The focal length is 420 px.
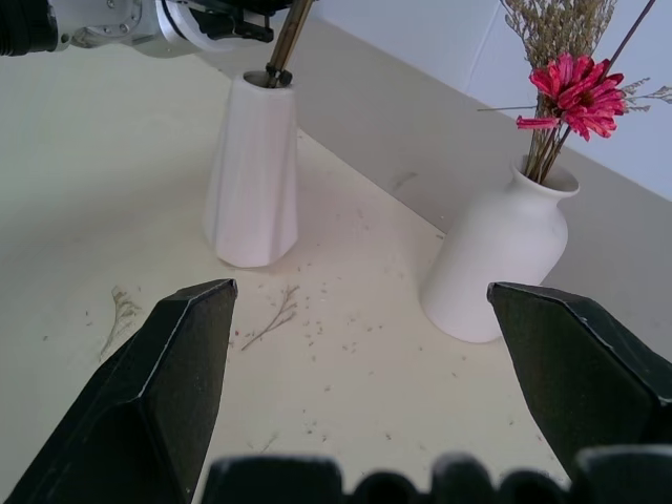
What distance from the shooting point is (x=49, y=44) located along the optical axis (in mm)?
228

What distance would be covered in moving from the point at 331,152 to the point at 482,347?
30.0cm

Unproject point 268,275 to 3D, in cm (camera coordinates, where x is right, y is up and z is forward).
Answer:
(-5.3, -2.1, 34.7)

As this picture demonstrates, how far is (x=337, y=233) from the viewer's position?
40.9 cm

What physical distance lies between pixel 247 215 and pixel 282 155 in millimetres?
53

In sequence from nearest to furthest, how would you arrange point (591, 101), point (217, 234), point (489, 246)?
point (591, 101) → point (489, 246) → point (217, 234)

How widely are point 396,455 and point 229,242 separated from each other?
194 mm

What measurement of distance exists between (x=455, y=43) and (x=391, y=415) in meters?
0.70

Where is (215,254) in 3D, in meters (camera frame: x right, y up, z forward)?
(-0.095, -0.003, 0.341)

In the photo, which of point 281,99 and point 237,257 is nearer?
point 281,99

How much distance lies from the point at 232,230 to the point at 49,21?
0.17 metres

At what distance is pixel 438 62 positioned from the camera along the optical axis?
0.78 m

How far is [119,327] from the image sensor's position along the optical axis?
0.28 metres

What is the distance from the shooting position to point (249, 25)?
25.7 cm

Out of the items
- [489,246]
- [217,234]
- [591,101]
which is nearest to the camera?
[591,101]

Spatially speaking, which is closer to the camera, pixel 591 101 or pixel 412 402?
pixel 591 101

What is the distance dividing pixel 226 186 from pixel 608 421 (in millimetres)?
275

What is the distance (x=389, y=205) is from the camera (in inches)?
18.31

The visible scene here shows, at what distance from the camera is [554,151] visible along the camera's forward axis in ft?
0.89

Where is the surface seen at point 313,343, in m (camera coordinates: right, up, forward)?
(-0.013, -0.069, 0.307)

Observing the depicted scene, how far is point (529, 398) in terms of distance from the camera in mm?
87

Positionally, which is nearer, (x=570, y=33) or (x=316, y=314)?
(x=570, y=33)

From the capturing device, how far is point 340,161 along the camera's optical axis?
512 mm
